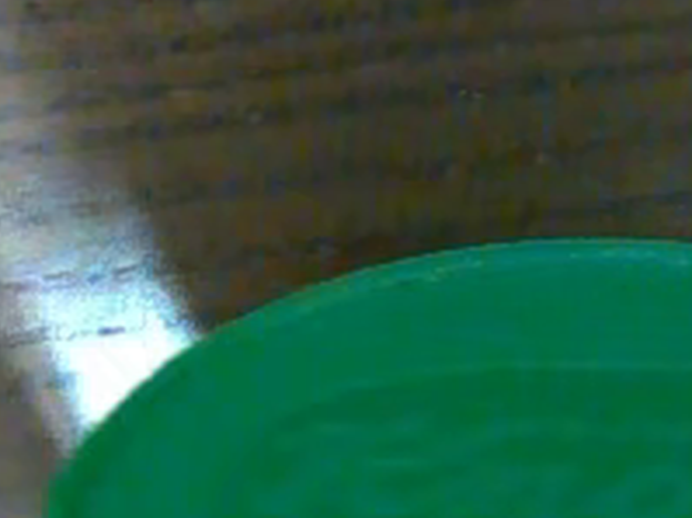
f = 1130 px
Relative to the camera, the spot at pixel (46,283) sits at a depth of 9.8 cm.
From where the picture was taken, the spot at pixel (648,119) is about 9.1 cm away.
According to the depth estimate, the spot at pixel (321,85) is 9.0 cm from the camera.
